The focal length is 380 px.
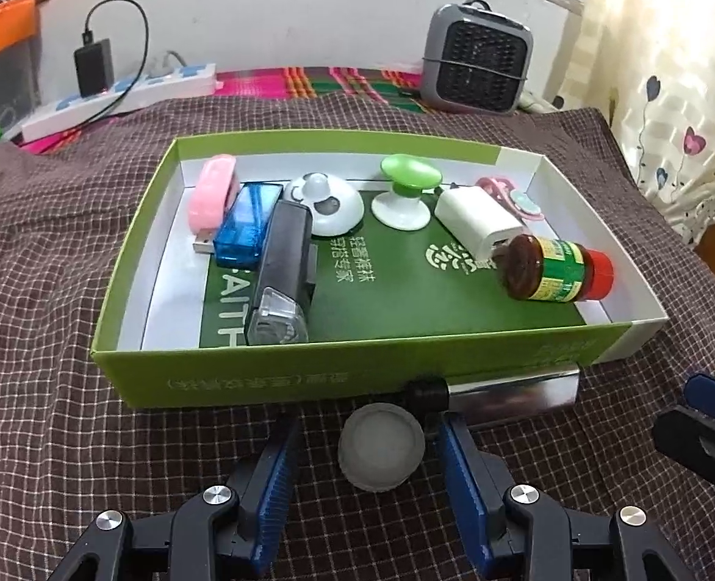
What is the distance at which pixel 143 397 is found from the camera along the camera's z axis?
0.351 feet

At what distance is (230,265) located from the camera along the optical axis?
0.162m

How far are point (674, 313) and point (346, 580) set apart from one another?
0.836 feet

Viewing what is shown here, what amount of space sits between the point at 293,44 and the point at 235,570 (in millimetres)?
595

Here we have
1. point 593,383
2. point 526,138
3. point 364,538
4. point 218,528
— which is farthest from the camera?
point 526,138

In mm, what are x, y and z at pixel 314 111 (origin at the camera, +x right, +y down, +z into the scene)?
(-36, -148, 285)

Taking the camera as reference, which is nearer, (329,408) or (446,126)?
(329,408)

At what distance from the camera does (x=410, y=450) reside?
0.109 metres

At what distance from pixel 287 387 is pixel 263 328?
21 millimetres

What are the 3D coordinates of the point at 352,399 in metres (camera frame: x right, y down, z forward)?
(-0.002, 0.039, 0.132)

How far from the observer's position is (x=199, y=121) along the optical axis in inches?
10.18

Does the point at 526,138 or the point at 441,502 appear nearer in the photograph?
the point at 441,502

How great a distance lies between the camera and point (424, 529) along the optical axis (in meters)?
0.104

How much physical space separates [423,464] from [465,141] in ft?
0.617

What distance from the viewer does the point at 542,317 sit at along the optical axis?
170 millimetres

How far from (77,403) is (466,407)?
151 millimetres

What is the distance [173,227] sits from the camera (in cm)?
17.9

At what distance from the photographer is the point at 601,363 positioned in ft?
0.526

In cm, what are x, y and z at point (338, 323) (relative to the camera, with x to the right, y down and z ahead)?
(-0.8, 1.3, 15.2)

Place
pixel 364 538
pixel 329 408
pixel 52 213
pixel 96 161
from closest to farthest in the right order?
pixel 364 538 < pixel 329 408 < pixel 52 213 < pixel 96 161

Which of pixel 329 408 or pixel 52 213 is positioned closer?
pixel 329 408

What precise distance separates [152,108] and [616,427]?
39.6 cm

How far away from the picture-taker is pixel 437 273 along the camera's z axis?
0.180 m
